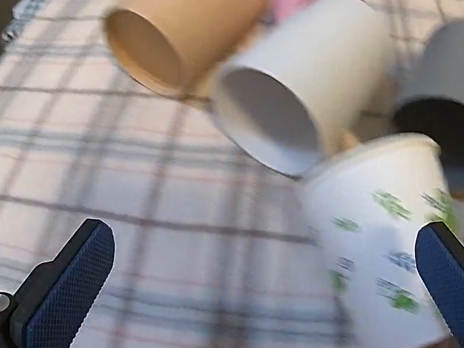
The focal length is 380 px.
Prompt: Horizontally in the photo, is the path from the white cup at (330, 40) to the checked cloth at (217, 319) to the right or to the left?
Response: left

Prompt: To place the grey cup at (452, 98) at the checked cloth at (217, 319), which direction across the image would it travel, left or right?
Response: left

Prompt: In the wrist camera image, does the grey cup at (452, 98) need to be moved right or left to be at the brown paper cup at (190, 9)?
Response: left

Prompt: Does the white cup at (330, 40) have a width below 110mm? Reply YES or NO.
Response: YES

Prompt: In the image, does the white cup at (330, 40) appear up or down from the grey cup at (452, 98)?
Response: up

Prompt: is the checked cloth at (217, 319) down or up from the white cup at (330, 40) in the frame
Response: down

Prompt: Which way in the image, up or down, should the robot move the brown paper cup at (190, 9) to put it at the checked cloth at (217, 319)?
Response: down

